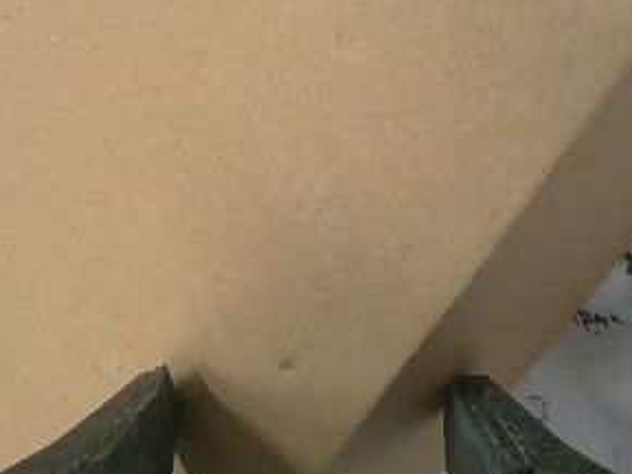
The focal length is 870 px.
Work out how far point (x=167, y=174) is from the camera's viewpoint. Answer in cm. Just the number.
14.7
Can you estimate how far point (x=573, y=240) is from point (x=233, y=53)? Answer in cm. Just the number.
6.0
Note to self: check how much farther point (x=560, y=407) is from the camera than point (x=233, y=53). Answer in cm. Just the number.
3.2
camera to point (x=213, y=86) distance pls
Answer in cm. Just the number.
14.0
what is distance of point (x=573, y=240) to the camera
Answer in cm. Just the number.
13.1
Tell me how far into the scene point (x=174, y=426) sits, measured from the camera. Answer in cm. Just the number.
13.9
How far does point (x=490, y=325) lie from the point of view of this shot? Answer in cm. Just the number.
13.2
